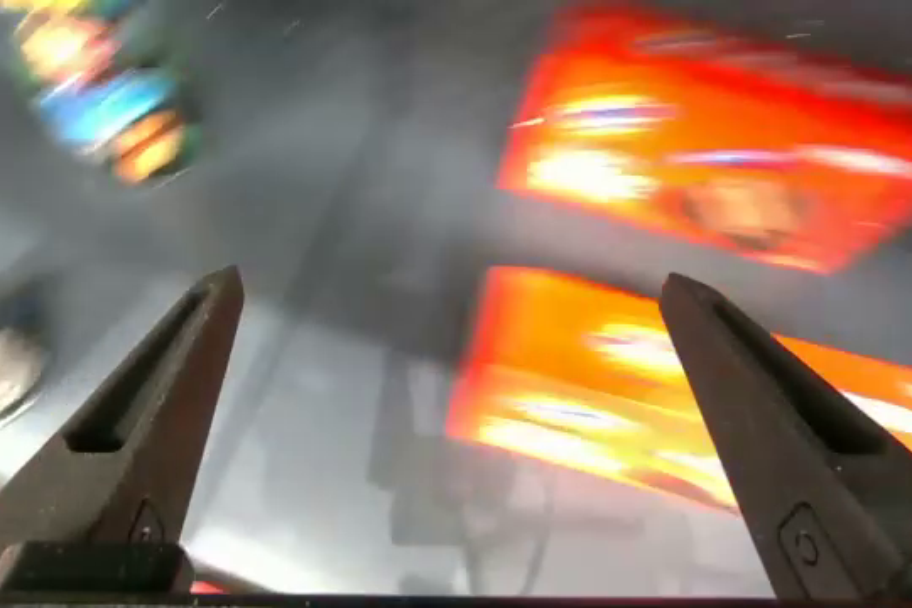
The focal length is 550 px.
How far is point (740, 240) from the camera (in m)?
0.35
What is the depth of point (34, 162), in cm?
37.9
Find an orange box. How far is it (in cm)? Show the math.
Location: (774, 152)
Edges: (708, 242), (761, 45)
Size in pixels = √((761 - 708)² + (242 - 45)²) = 204 px
Physical size ≈ 11.7 cm
Depth = focal length × physical size / size in pixels = 550 × 11.7 / 204 = 31.5 cm
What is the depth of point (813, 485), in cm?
7.5
